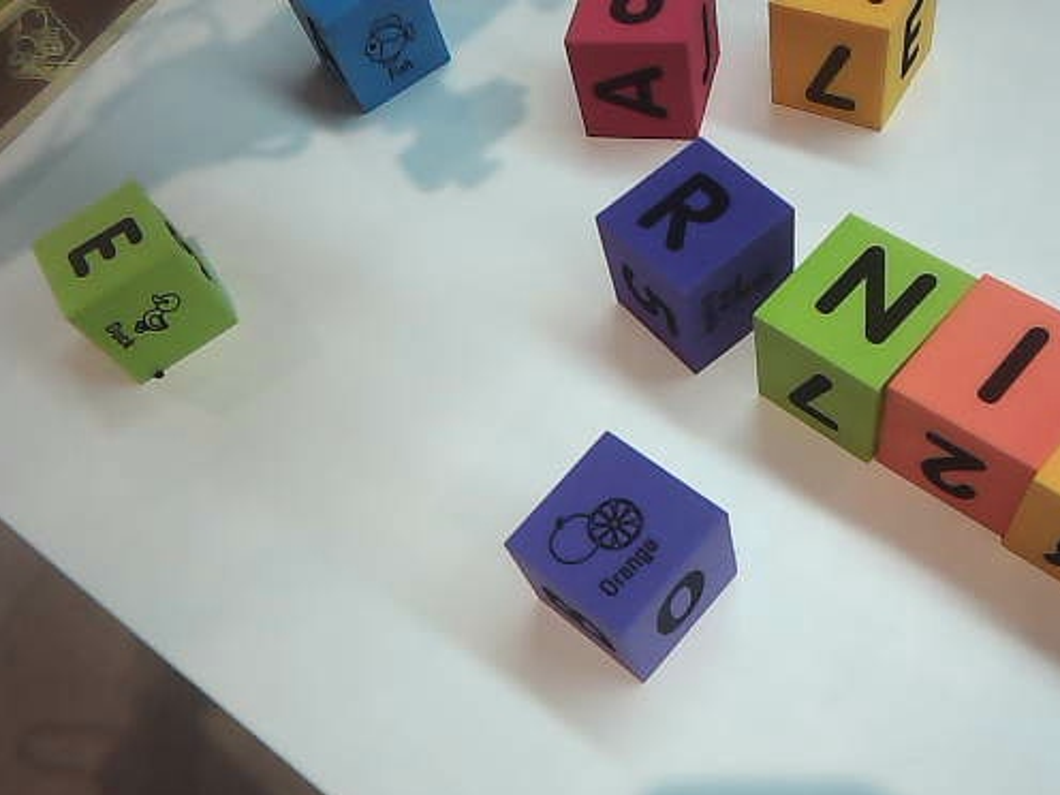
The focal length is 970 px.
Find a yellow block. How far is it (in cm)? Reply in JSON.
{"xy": [853, 54], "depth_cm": 38.6}
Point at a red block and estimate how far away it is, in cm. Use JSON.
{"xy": [640, 65], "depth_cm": 40.1}
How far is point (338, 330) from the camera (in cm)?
42.9
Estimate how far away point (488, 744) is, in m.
0.341
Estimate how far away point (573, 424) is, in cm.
38.5
